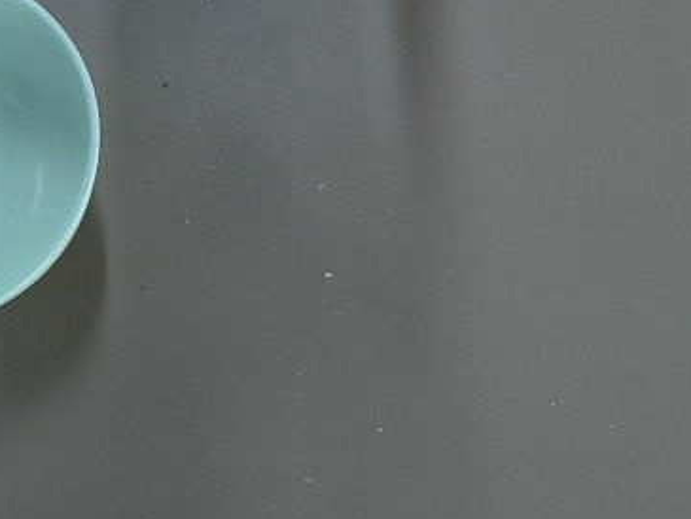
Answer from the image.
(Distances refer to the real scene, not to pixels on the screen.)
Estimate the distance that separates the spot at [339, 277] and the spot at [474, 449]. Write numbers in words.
eighty-six millimetres
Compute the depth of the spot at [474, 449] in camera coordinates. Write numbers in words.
three hundred forty-nine millimetres
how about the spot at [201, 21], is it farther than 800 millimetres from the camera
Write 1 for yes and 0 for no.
0
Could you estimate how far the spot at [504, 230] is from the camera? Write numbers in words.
three hundred seventy millimetres
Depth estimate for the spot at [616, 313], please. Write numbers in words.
three hundred sixty-eight millimetres
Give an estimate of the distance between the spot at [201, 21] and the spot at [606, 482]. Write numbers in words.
two hundred fifty-one millimetres
